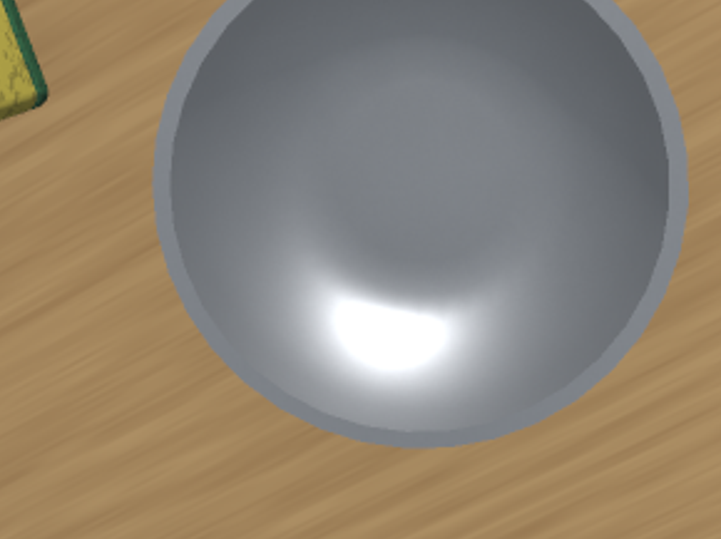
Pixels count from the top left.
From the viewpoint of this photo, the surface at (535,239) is 259 mm away.
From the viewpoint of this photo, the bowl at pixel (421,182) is 260 mm away.
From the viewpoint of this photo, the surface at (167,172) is 239 mm away.
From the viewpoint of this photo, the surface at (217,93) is 244 mm away.
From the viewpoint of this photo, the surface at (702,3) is 252 mm away.
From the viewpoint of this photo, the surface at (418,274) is 264 mm away.
